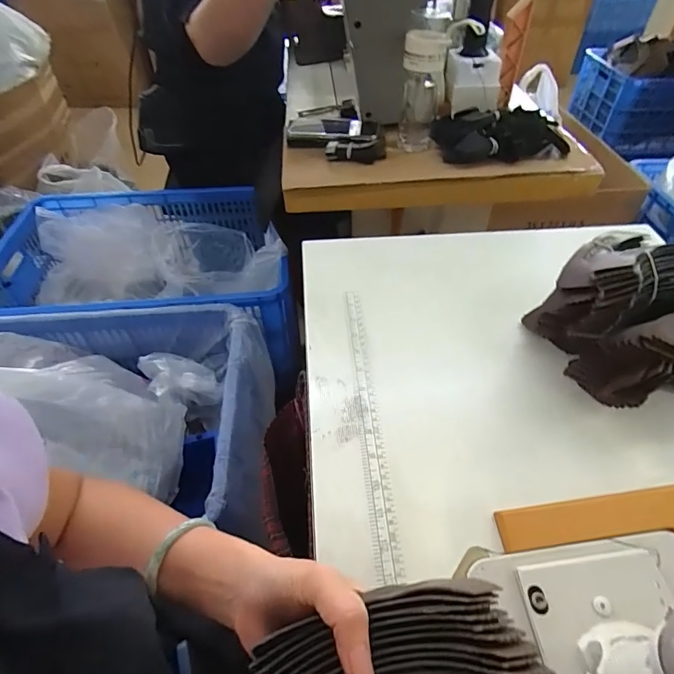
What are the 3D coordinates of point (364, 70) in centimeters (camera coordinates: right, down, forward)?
(5.3, -50.1, 80.8)

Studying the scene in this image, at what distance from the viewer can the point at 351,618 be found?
8.72 inches

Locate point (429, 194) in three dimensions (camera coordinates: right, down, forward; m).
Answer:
(0.156, -0.236, 0.709)

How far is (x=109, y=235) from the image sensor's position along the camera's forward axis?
100.4cm

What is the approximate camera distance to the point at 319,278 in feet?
1.919

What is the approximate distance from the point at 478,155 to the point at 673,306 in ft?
1.347

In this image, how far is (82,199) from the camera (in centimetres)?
101.7

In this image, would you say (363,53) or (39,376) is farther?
(363,53)

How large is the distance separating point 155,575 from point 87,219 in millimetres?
960

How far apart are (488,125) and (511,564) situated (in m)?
0.659

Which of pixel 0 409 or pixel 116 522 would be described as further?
pixel 116 522

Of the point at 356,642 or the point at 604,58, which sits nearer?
the point at 356,642

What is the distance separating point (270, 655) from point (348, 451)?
189mm

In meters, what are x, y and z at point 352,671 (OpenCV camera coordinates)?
(0.008, 0.163, 0.211)

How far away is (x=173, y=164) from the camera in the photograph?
3.607ft

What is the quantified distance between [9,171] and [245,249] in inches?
44.66

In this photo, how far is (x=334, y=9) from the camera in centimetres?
104.2

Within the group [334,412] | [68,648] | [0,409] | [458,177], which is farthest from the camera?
[458,177]

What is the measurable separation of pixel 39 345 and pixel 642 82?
1.888 meters

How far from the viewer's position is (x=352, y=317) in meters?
0.516

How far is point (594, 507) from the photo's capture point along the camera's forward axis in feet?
1.158

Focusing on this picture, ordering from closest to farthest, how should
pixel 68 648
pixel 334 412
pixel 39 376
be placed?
pixel 68 648
pixel 334 412
pixel 39 376

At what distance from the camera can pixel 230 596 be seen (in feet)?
0.929
